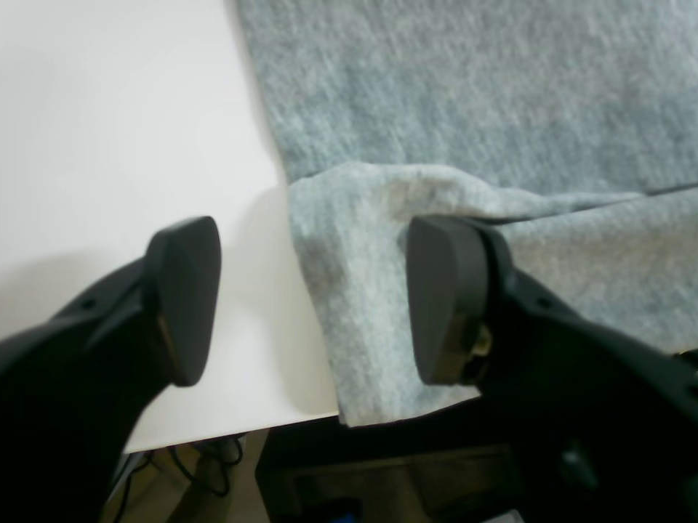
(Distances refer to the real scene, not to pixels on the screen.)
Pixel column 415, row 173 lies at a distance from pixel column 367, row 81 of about 3.6 centimeters.
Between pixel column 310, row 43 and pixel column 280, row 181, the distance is 4.7 centimeters.
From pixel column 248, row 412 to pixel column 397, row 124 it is 13.7 centimeters.
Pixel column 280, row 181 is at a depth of 14.7 centimeters.
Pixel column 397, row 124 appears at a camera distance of 13.9 centimeters.
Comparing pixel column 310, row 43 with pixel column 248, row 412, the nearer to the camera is pixel column 310, row 43.
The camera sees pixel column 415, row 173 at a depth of 14.0 centimeters.
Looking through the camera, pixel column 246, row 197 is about 15.1 centimeters away.
